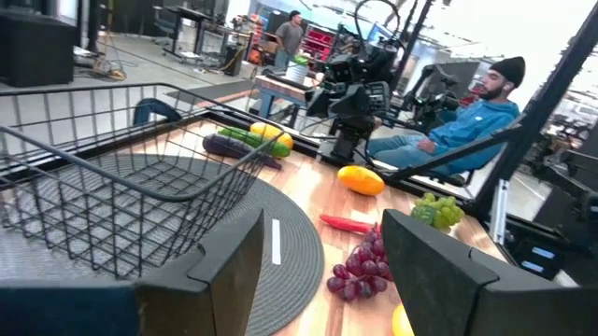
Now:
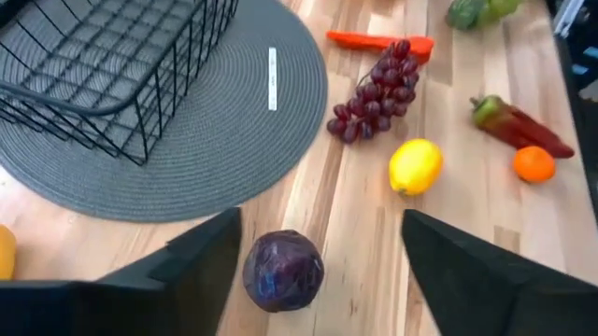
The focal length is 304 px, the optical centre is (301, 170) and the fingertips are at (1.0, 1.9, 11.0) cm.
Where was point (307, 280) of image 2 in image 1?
out of view
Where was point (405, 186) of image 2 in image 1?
out of view
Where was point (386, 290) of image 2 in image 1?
out of view
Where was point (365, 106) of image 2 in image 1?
[363, 265]
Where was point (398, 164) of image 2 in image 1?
[399, 321]
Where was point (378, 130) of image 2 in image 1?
[376, 289]
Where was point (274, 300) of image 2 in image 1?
out of view
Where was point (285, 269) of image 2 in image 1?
out of view
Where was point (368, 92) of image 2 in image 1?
[364, 254]
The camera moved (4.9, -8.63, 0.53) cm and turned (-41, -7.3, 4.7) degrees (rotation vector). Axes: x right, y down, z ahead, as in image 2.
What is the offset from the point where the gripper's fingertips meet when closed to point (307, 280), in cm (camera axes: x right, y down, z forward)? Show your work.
Same point in image 1: out of view, so can't triangulate
Depth by eye: about 23.2 cm
Right of the camera = (x - centre x) * depth / focal length = (307 - 301) * 23.2 / 304 = 0.5 cm
Down from the camera = (y - centre y) * depth / focal length = (280 - 170) * 23.2 / 304 = 8.4 cm
Offset = (right, down, depth) - fingertips = (0.5, 8.4, 23.2) - (1.0, 1.9, 11.0) = (-0.5, 6.5, 12.2) cm
If I closed now, would that point be between the fingertips? no
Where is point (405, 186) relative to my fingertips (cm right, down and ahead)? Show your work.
Same point in image 1: out of view, so can't triangulate
Depth by eye: about 30.5 cm
Right of the camera: about 10.6 cm
Down from the camera: about 1.6 cm
Offset = (right, down, depth) - fingertips = (10.6, 1.6, 30.5) - (1.0, 1.9, 11.0) = (9.6, -0.3, 19.5) cm
If I closed now, would that point be between the fingertips? no
